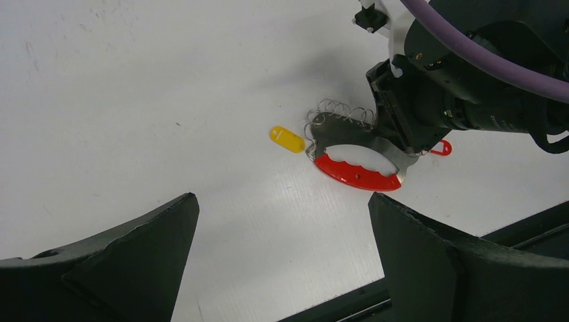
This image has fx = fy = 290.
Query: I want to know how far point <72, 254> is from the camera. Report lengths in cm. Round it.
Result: The camera is 7 cm from point <72, 254>.
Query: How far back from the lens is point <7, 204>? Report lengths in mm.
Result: 358 mm, roughly.
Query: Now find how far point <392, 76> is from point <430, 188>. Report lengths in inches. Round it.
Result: Roughly 8 in.
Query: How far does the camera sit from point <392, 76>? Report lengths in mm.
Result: 259 mm or so.
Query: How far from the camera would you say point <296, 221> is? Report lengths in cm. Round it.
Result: Depth: 37 cm.
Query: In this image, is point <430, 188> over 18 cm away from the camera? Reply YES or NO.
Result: YES
